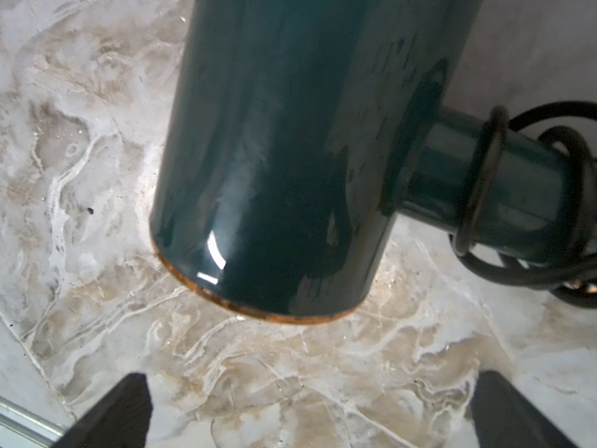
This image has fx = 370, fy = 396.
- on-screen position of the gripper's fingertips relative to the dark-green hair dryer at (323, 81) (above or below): below
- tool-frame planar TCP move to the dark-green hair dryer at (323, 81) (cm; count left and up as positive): (-0.2, +7.0)
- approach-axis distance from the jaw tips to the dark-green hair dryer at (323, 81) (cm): 1.7
